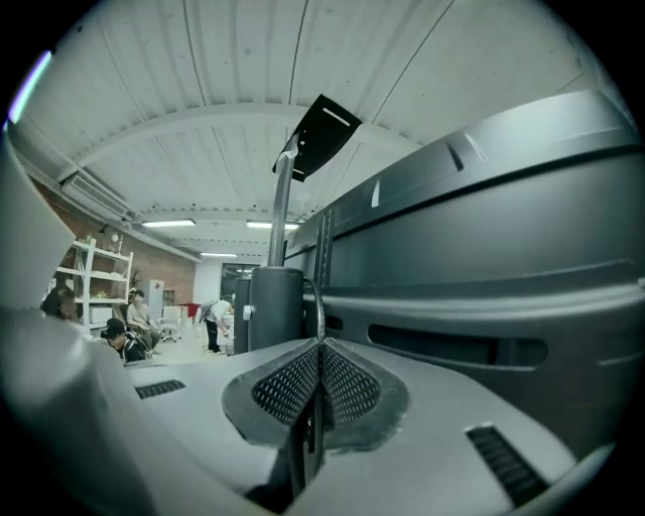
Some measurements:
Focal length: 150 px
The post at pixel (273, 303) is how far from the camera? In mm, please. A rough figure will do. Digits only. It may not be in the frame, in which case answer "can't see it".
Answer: 114
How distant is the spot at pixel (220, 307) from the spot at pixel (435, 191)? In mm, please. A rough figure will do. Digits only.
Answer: 3735
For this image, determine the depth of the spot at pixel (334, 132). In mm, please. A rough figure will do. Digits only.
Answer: 274
